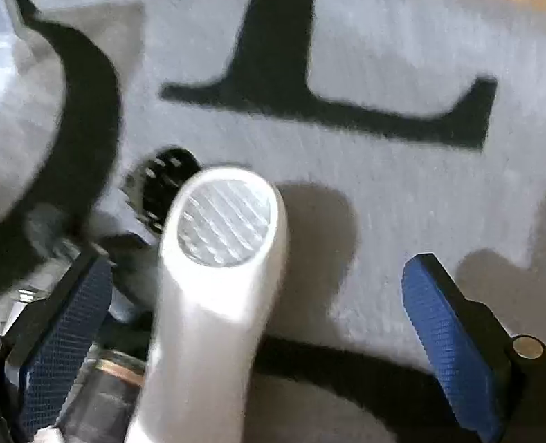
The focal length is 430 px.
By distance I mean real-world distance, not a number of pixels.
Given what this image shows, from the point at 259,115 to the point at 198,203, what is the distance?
3.09 inches

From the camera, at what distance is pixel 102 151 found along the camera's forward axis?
18.4 centimetres

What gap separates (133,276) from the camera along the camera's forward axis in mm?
145

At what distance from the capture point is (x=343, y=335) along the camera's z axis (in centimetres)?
14.7

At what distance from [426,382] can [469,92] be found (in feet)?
0.50

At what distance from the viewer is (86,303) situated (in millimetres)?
96

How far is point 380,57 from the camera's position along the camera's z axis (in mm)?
219

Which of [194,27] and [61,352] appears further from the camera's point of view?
[194,27]

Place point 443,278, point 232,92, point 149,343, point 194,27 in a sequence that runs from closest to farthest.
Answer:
point 443,278, point 149,343, point 232,92, point 194,27

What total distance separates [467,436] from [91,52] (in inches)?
10.29

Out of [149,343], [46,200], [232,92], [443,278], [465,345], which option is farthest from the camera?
[232,92]

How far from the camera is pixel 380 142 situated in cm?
19.1

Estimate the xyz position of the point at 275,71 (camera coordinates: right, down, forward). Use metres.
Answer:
(0.001, -0.077, 0.211)

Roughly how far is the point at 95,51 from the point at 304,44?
121 mm

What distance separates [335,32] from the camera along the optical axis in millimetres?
228

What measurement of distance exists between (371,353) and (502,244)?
0.245 ft

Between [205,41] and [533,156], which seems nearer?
[533,156]

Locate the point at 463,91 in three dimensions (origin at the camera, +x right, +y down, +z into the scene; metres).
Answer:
(0.105, -0.067, 0.208)

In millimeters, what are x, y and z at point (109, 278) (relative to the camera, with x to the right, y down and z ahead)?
(-44, 17, 111)

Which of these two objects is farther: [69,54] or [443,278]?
[69,54]

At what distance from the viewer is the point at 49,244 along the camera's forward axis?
14.6 centimetres

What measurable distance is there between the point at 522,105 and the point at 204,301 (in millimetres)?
196

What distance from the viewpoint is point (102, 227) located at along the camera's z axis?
16.5cm
